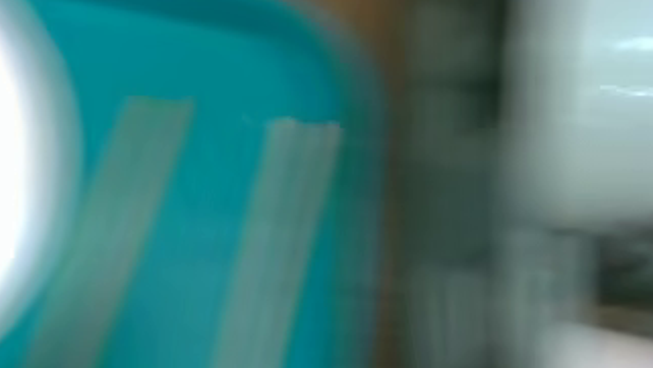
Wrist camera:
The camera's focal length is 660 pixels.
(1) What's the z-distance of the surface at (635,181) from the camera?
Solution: ~7.6in
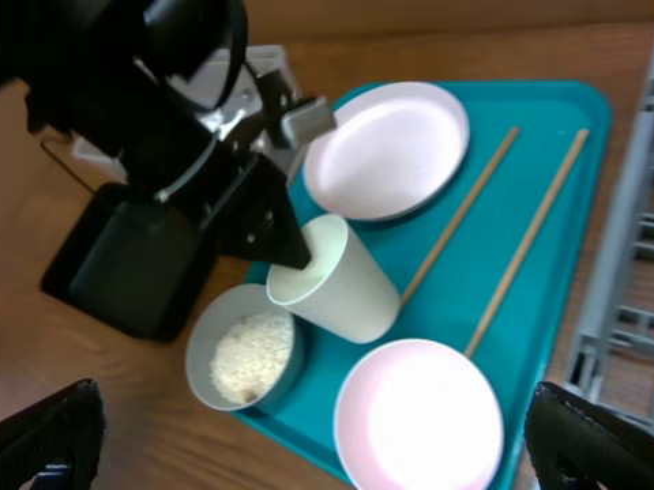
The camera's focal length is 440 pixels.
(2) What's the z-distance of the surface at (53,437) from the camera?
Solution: ~3.0in
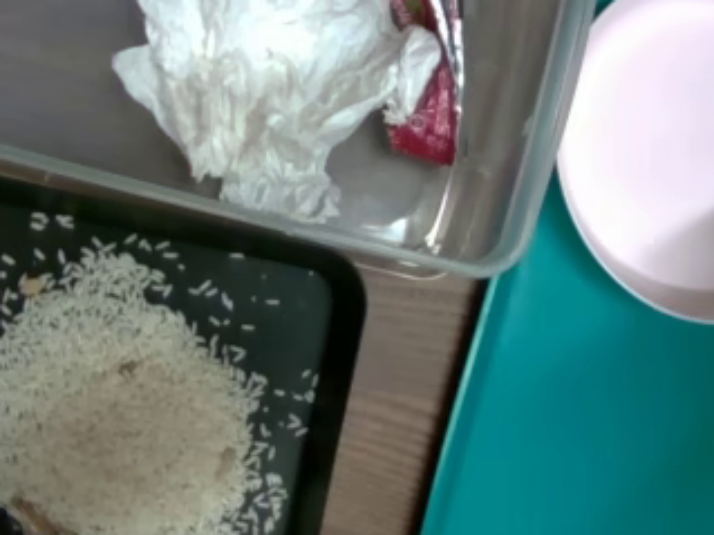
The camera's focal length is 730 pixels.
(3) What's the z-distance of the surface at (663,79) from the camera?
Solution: ~15.4in
